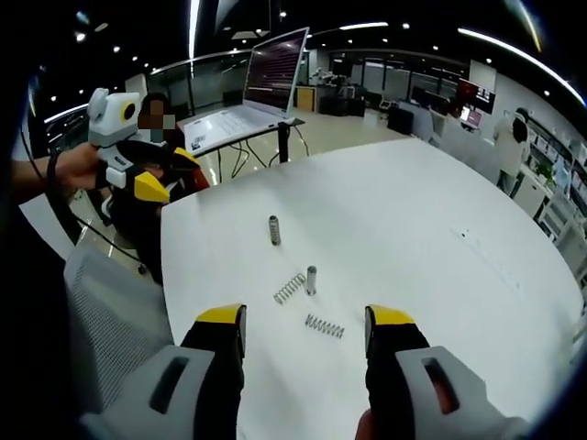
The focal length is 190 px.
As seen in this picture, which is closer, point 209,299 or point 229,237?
point 209,299

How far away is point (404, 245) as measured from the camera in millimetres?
327

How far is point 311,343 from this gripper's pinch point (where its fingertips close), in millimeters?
124

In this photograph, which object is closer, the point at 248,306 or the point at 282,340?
the point at 282,340

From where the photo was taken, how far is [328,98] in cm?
415.7

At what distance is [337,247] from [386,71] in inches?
236.63

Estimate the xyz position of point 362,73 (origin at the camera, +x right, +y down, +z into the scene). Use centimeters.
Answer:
(179.5, -438.7, 419.1)

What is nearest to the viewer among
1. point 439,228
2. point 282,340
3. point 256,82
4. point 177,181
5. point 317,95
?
point 282,340

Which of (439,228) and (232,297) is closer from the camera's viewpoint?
(232,297)

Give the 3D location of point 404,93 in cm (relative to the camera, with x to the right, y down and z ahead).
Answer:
(284.9, -360.6, 386.2)

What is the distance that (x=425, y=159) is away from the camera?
65.2 cm

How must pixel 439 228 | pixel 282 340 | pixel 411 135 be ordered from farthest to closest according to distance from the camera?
1. pixel 411 135
2. pixel 439 228
3. pixel 282 340

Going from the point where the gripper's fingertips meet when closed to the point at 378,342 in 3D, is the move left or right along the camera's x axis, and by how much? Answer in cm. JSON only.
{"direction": "right", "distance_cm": 2.9}

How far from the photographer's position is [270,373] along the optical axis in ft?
0.597

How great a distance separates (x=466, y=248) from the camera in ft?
1.020

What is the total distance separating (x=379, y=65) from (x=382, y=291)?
616.0 cm

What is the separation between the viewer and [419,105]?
3369 millimetres

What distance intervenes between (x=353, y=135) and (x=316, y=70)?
10.098ft

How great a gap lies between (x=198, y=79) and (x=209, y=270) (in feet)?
20.517

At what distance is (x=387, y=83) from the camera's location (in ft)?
13.122

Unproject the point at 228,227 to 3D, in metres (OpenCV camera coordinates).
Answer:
(-0.142, 0.007, 0.365)

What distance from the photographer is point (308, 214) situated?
1.283 ft

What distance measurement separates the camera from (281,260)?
31.0 centimetres

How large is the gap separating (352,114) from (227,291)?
17.361 ft

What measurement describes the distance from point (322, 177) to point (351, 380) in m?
0.455

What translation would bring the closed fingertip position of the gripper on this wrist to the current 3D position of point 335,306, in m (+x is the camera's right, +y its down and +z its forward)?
(0.043, 0.052, 0.125)

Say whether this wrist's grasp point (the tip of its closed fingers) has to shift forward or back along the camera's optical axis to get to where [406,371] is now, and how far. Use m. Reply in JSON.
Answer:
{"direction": "back", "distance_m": 0.082}
